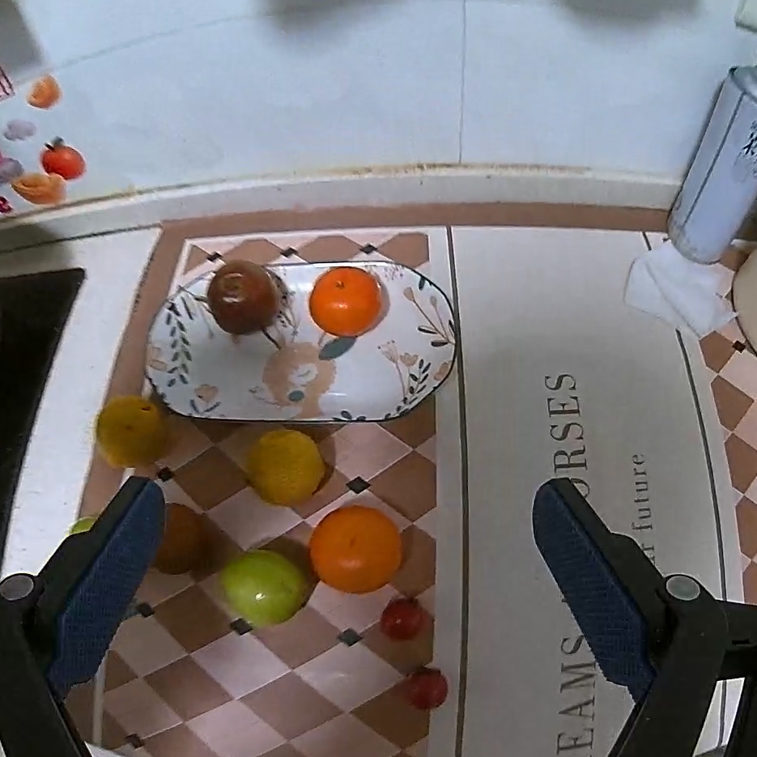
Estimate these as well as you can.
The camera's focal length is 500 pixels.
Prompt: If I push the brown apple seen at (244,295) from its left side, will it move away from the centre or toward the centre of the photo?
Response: toward the centre

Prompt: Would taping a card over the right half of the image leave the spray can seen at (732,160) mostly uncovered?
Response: no

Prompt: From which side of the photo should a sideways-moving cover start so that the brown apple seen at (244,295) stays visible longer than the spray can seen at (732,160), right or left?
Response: right

